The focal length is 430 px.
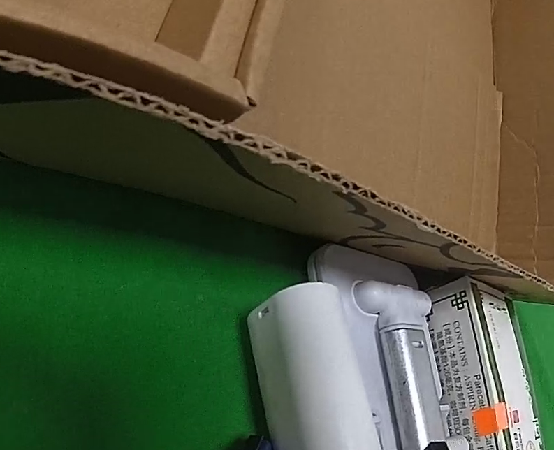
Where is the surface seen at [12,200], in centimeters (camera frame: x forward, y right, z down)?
(11.1, -7.8, -1.2)

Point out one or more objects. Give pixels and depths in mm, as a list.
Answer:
- cardboard box (414, 84): 242 mm

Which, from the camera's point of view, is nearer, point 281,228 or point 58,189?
point 58,189

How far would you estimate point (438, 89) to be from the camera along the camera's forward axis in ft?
0.853

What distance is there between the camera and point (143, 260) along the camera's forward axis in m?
0.131

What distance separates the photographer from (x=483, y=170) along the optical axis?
28.5cm

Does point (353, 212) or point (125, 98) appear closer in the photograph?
point (125, 98)

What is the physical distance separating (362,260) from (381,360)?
0.041 meters

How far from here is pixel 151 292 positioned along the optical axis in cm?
12.8

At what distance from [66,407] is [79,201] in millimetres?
61

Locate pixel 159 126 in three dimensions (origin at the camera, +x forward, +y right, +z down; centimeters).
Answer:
(8.4, -2.4, -2.1)

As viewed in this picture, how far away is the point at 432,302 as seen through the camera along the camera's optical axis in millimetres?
192

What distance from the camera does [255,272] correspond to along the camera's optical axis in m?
0.157

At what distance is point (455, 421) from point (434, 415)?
0.033m

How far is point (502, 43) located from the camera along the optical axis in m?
0.333

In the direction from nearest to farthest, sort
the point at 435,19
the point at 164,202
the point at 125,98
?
the point at 125,98
the point at 164,202
the point at 435,19

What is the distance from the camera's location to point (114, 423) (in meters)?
0.103

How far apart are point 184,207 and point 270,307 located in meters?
0.049
